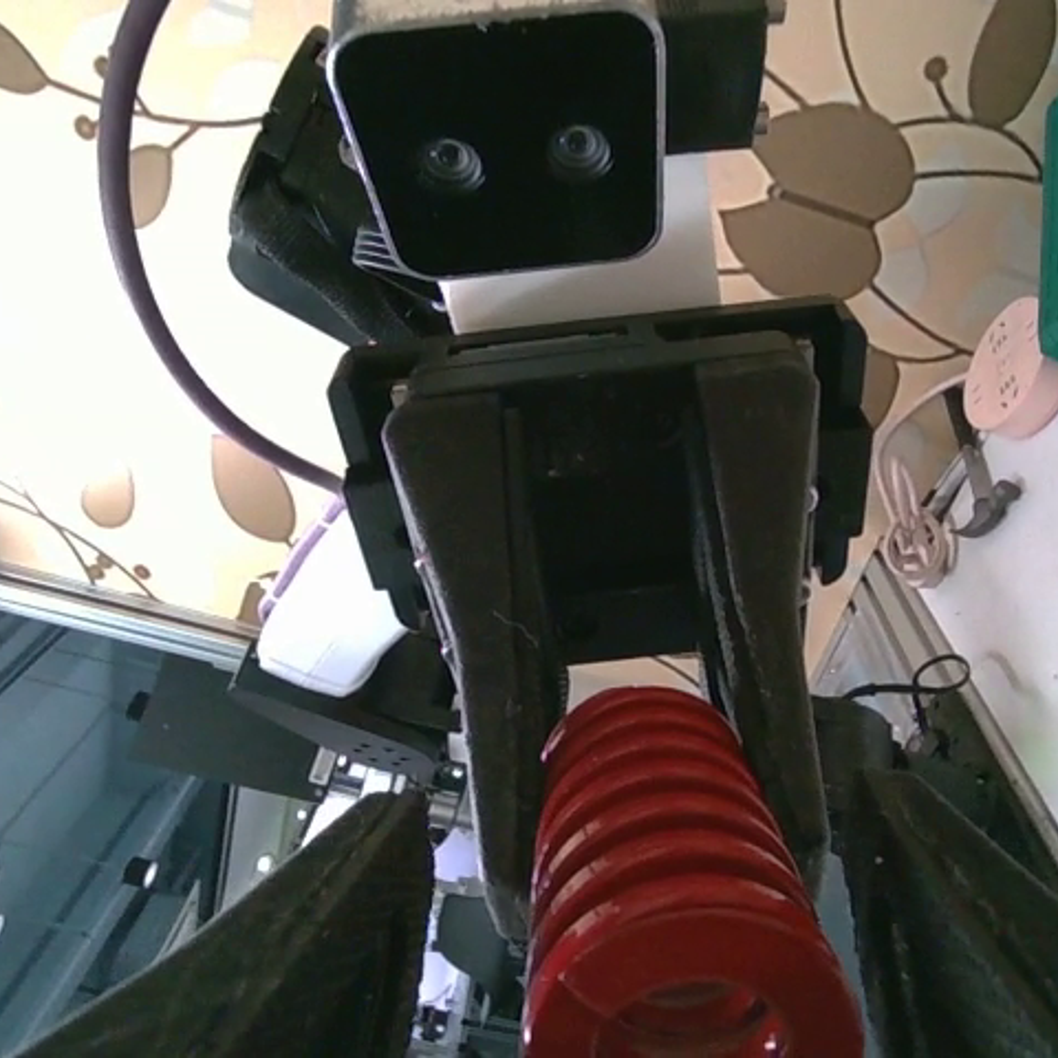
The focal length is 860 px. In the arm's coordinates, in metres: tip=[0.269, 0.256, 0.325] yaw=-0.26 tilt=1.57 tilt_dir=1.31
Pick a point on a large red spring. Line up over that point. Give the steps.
Large red spring: at (675, 931)
Where the gripper would land: (621, 820)
Offset right in the image ≈ 0.011 m
Offset up in the image ≈ -0.022 m
Image right, in the arm's axes = (cos(yaw), sin(yaw)) = (cos(-0.26), sin(-0.26)) = (0.966, -0.257)
Image up, in the arm's axes = (-sin(yaw), cos(yaw)) = (0.257, 0.966)
Move = offset right × image right + offset up × image up = 0.011 × (0.966, -0.257) + (-0.022) × (0.257, 0.966) = (0.005, -0.024) m
New position = tip + move = (0.269, 0.256) + (0.005, -0.024) = (0.274, 0.232) m
Distance to move = √(0.005² + (-0.024)²) = 0.025 m
Lined up before the move (within 0.02 m)? 0.025 ≥ 0.02, so no
